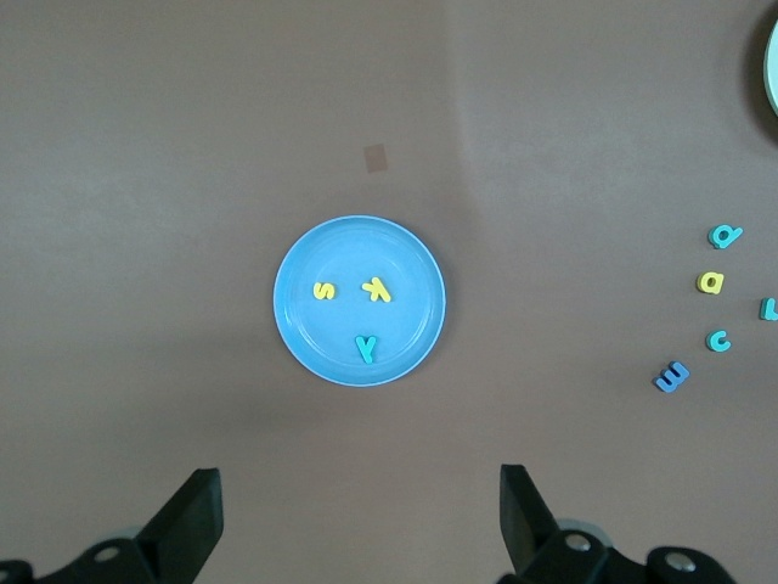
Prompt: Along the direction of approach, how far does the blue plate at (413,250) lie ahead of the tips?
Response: Roughly 0.387 m.

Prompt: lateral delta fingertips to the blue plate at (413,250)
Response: Right: 0.034 m.

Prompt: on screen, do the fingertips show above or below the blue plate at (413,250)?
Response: Below.

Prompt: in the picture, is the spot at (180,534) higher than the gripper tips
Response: No.

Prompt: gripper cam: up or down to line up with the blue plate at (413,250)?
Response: Up.

